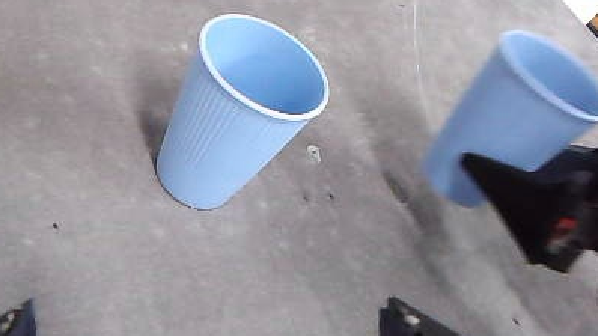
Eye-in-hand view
In this image, is the cup at (216, 158) narrower than 0.1 meters? Answer yes or no.
yes
How far is the cup at (216, 158) from me, looking through this camera? Round it.
about 0.40 meters
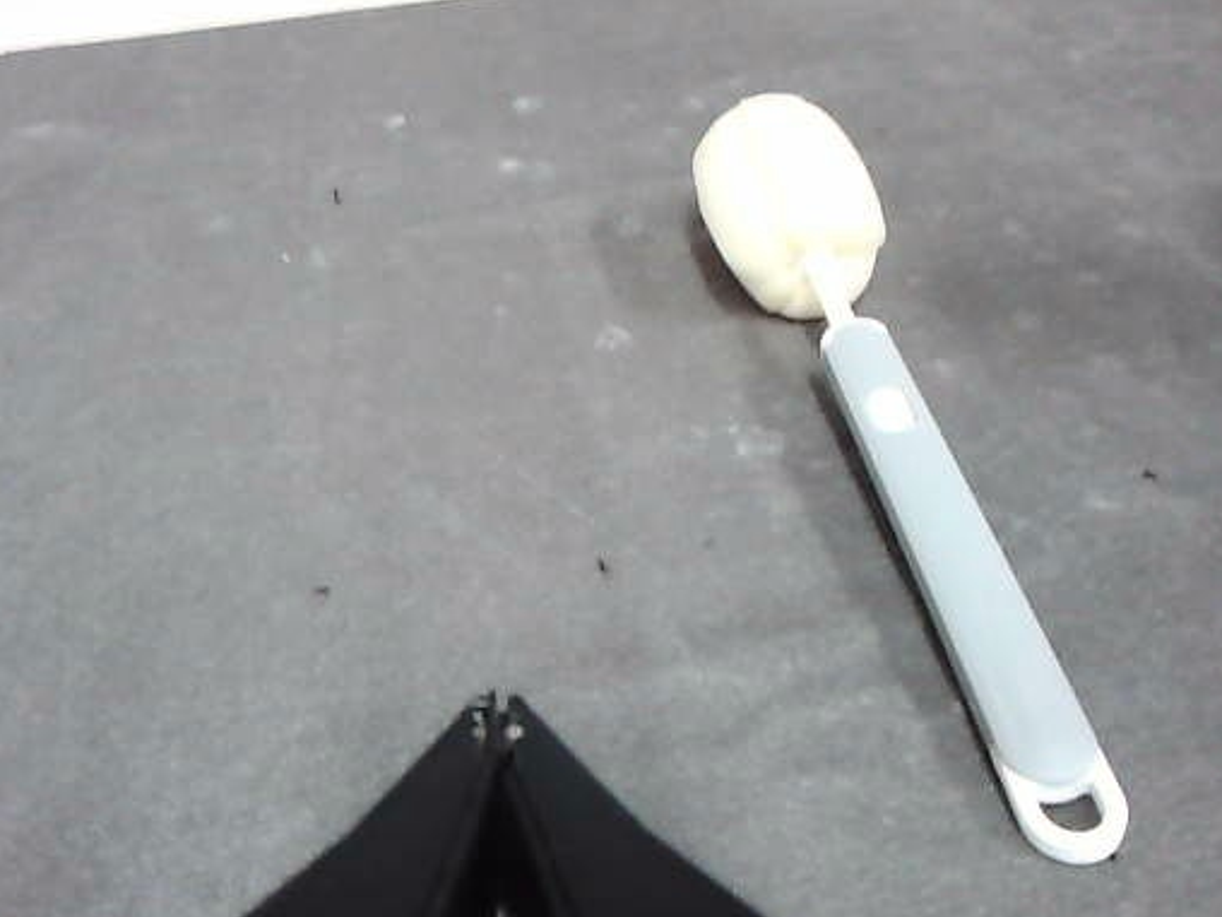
How far is the handle from me, looking through this camera? Round it.
about 0.22 meters
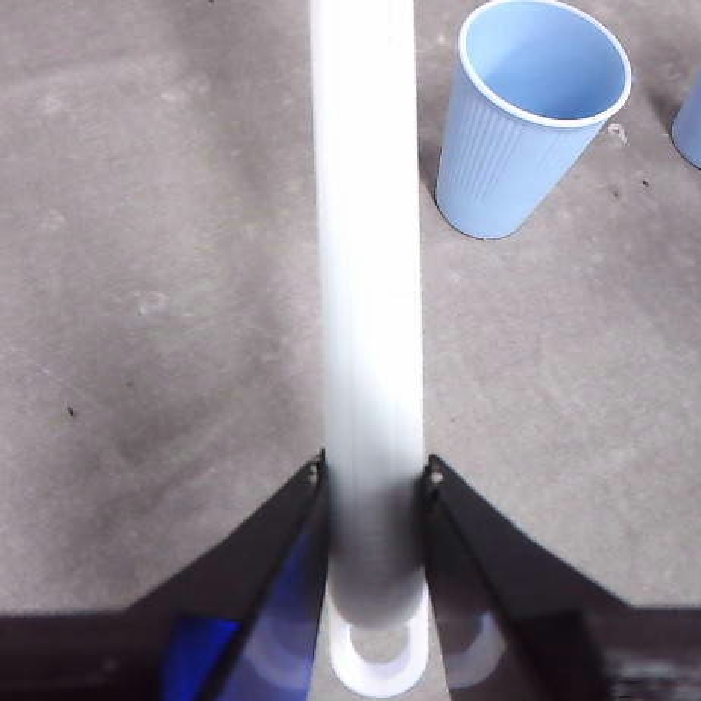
How far is the cup at (540, 81) from me, looking through this camera? Round it.
about 0.38 meters
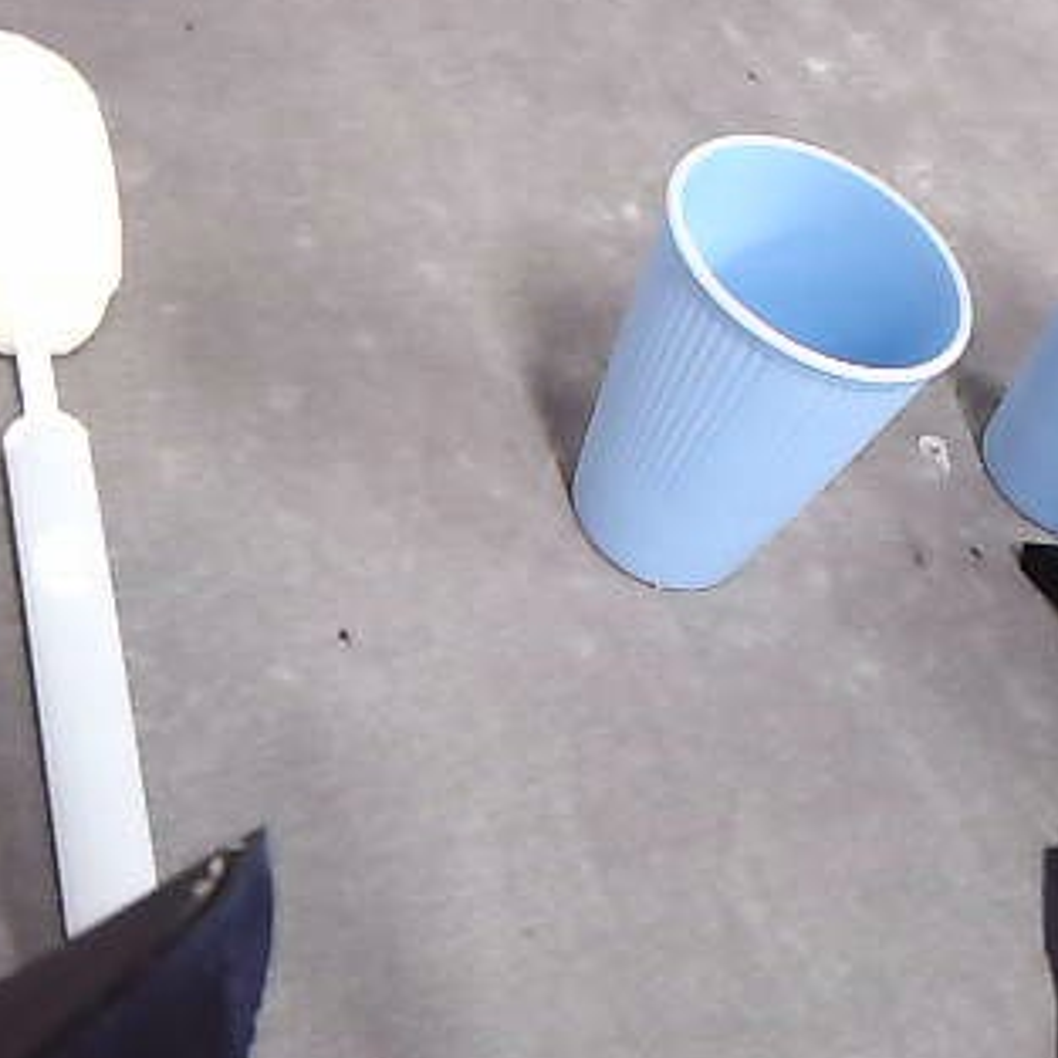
How far is the handle from me, looking through this camera? Round it.
about 0.33 meters
